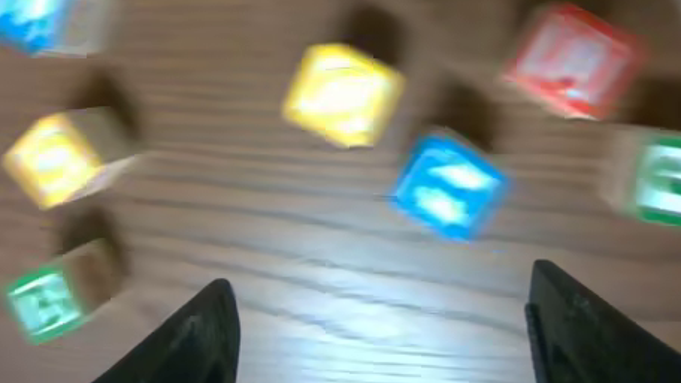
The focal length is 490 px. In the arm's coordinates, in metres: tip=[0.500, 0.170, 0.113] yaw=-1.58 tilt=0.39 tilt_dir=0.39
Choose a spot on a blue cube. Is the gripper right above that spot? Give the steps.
Blue cube: pixel (448, 184)
Spot straight below the gripper: (405, 212)
Error right in the image ≈ 0.016 m
Error up in the image ≈ 0.011 m
Image right, in the arm's axes = (cos(yaw), sin(yaw)) = (cos(-1.58), sin(-1.58)) = (-0.009, -1.000)
Image up, in the arm's axes = (-sin(yaw), cos(yaw)) = (1.000, -0.009)
Move = error right * image right + error up * image up = 0.016 * (-0.009, -1.000) + 0.011 * (1.000, -0.009) = (0.011, -0.016) m
New position = tip + move = (0.500, 0.170) + (0.011, -0.016) = (0.511, 0.154) m
Length of the move = sqrt(0.011^2 + (-0.016)^2) = 0.019 m
Lined up (within 0.02 m)? 0.019 < 0.02, so yes
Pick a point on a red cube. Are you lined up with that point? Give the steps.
Red cube: pixel (571, 63)
Spot straight below the gripper: (405, 212)
Error right in the image ≈ 0.056 m
Error up in the image ≈ 0.054 m
Image right, in the arm's axes = (cos(yaw), sin(yaw)) = (cos(-1.58), sin(-1.58)) = (-0.009, -1.000)
Image up, in the arm's axes = (-sin(yaw), cos(yaw)) = (1.000, -0.009)
Move = error right * image right + error up * image up = 0.056 * (-0.009, -1.000) + 0.054 * (1.000, -0.009) = (0.053, -0.056) m
New position = tip + move = (0.500, 0.170) + (0.053, -0.056) = (0.553, 0.114) m
Length of the move = sqrt(0.053^2 + (-0.056)^2) = 0.077 m
Lined up (within 0.02 m)? 0.077 >= 0.02, so no
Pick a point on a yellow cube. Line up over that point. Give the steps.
Yellow cube: pixel (341, 96)
Spot straight below the gripper: (405, 212)
Error right in the image ≈ -0.023 m
Error up in the image ≈ 0.042 m
Image right, in the arm's axes = (cos(yaw), sin(yaw)) = (cos(-1.58), sin(-1.58)) = (-0.009, -1.000)
Image up, in the arm's axes = (-sin(yaw), cos(yaw)) = (1.000, -0.009)
Move = error right * image right + error up * image up = -0.023 * (-0.009, -1.000) + 0.042 * (1.000, -0.009) = (0.042, 0.023) m
New position = tip + move = (0.500, 0.170) + (0.042, 0.023) = (0.542, 0.193) m
Length of the move = sqrt(0.042^2 + 0.023^2) = 0.048 m
Already lined up (within 0.02 m)? 0.048 >= 0.02, so no
